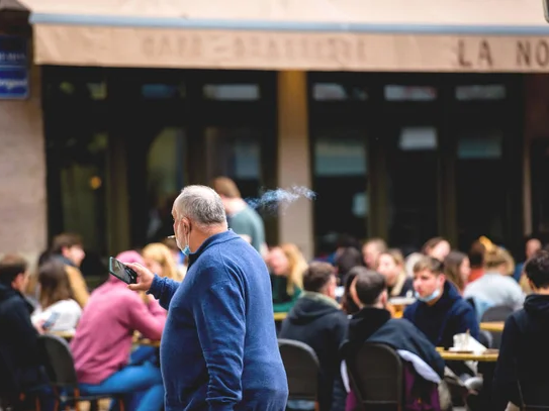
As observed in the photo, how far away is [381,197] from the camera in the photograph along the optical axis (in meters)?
25.6

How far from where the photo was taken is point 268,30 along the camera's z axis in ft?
72.1

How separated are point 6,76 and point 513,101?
686 centimetres

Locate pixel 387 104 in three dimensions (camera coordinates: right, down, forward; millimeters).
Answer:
(1326, -1184, 25543)

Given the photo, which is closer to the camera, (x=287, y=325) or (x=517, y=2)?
(x=287, y=325)

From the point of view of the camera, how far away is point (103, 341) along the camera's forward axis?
1549 centimetres

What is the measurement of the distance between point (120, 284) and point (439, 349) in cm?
245

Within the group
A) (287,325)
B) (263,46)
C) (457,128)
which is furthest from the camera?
(457,128)

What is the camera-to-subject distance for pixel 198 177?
2443 cm

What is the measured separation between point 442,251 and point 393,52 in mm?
2262

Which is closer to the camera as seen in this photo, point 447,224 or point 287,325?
point 287,325

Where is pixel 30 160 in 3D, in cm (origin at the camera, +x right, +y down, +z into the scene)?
(-253, -47, 2266)

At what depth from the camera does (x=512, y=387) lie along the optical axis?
12.7 meters

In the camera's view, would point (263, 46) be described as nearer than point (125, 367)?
No

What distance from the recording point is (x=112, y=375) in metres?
15.7

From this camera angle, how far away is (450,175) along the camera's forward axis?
25960 mm

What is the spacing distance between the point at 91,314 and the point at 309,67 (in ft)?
23.4

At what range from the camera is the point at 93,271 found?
77.2 ft

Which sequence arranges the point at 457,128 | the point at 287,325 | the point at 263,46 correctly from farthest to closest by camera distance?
1. the point at 457,128
2. the point at 263,46
3. the point at 287,325

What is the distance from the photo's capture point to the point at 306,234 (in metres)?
24.8

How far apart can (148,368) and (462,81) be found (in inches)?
426

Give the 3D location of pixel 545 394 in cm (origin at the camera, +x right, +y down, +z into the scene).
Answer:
(162, 113, 1300)

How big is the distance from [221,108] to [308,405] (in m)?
9.95
